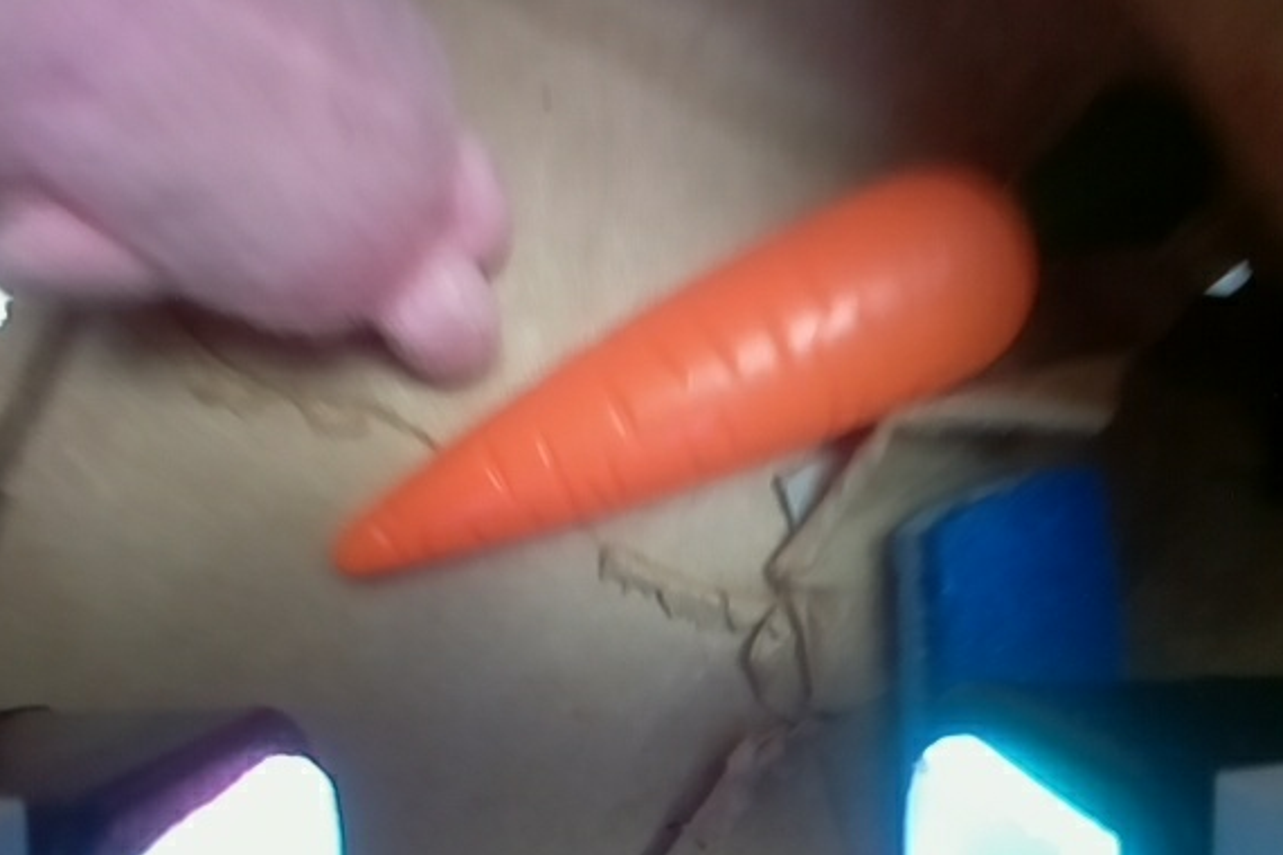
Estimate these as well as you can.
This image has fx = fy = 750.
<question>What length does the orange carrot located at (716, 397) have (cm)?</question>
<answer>Roughly 9.8 cm at its longest.</answer>
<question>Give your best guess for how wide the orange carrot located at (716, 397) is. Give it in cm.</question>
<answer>2.3 cm or so.</answer>
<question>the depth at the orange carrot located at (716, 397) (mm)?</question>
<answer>Roughly 88 mm.</answer>
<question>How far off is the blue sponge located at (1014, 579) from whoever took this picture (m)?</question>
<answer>0.100 m from the camera.</answer>
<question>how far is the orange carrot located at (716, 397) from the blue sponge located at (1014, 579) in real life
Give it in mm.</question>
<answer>Close to 51 mm.</answer>
